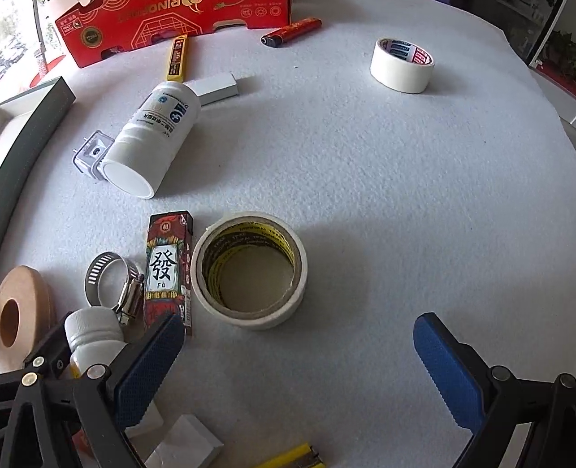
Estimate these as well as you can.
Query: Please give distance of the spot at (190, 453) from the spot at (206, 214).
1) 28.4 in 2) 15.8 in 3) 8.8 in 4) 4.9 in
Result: 4) 4.9 in
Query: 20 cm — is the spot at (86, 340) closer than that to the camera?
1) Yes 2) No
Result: 1) Yes
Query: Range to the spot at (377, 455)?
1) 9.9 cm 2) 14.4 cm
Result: 1) 9.9 cm
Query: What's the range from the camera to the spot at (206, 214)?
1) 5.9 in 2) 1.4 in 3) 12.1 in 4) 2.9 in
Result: 1) 5.9 in
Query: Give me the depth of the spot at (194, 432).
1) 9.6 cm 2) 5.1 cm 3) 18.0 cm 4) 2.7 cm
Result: 1) 9.6 cm
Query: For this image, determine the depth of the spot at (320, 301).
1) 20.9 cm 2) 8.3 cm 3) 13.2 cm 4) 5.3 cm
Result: 3) 13.2 cm
